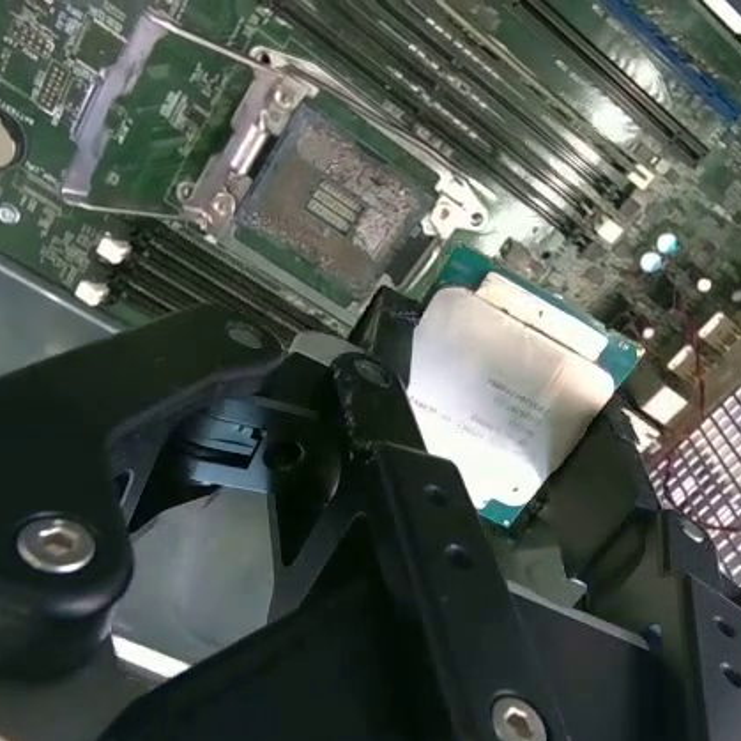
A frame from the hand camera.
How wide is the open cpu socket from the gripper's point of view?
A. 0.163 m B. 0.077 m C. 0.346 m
B
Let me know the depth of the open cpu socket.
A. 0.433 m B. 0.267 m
B
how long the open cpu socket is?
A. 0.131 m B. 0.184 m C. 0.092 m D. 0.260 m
A
